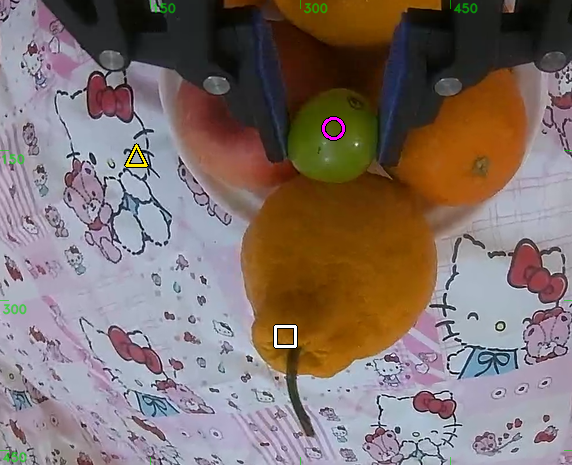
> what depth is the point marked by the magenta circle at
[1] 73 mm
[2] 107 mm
[2]
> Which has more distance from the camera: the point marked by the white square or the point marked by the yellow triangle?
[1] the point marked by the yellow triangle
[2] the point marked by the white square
[1]
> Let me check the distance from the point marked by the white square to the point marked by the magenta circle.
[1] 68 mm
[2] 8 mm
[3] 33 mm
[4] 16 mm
[1]
